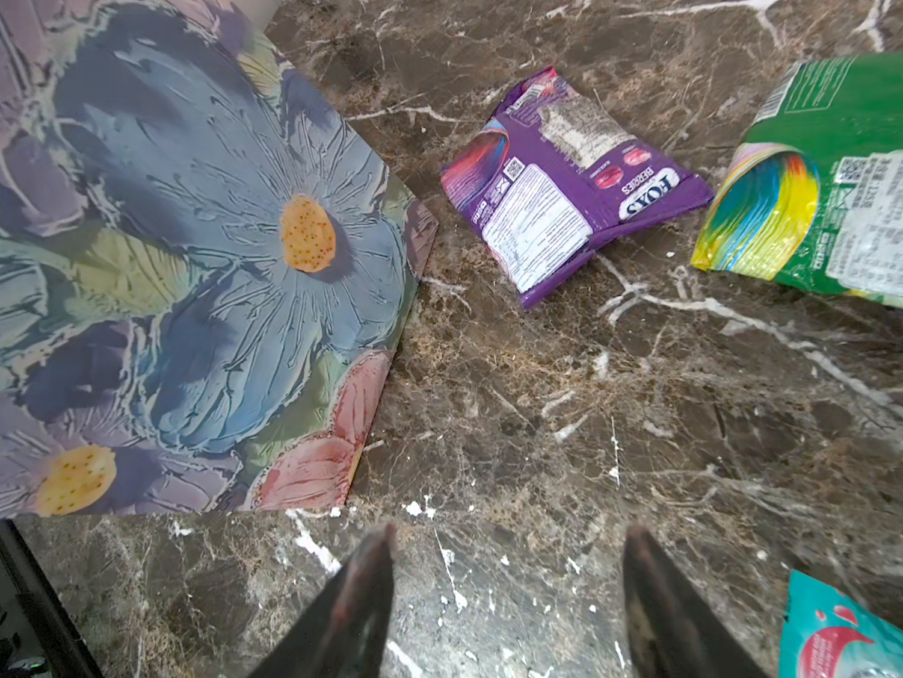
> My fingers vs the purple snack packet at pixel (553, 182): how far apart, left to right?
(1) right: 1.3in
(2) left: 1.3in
(1)
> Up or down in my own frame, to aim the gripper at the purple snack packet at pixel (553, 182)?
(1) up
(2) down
(1)
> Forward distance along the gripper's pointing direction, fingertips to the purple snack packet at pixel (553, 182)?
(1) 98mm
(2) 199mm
(2)
